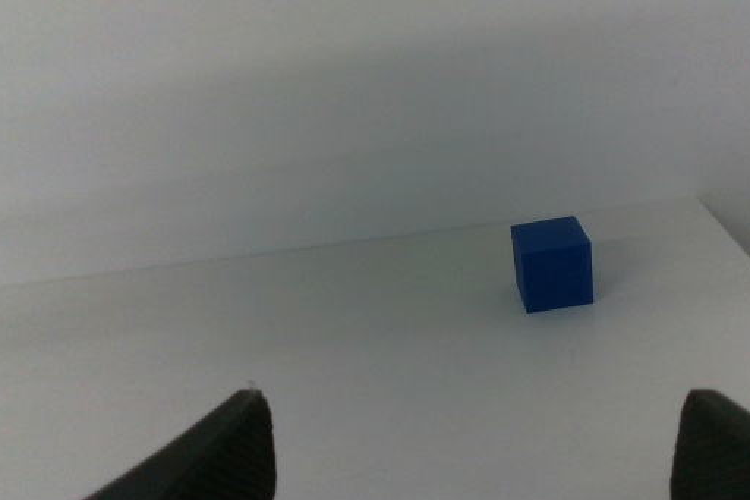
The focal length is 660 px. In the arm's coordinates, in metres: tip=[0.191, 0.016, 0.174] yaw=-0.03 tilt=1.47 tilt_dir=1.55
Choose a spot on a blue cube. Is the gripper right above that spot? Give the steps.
Blue cube: pixel (551, 263)
Spot straight below the gripper: below the image
Error right in the image: about 0.057 m
Error up in the image: about 0.330 m
Image right, in the arm's axes = (cos(yaw), sin(yaw)) = (cos(-0.03), sin(-0.03)) = (1.000, -0.030)
Image up, in the arm's axes = (-sin(yaw), cos(yaw)) = (0.030, 1.000)
Move = error right * image right + error up * image up = 0.057 * (1.000, -0.030) + 0.330 * (0.030, 1.000) = (0.067, 0.328) m
Goal = tip + move = (0.191, 0.016) + (0.067, 0.328) = (0.258, 0.344) m
Length of the move = sqrt(0.067^2 + 0.328^2) = 0.335 m
Lined up (within 0.02 m)? 0.335 >= 0.02, so no
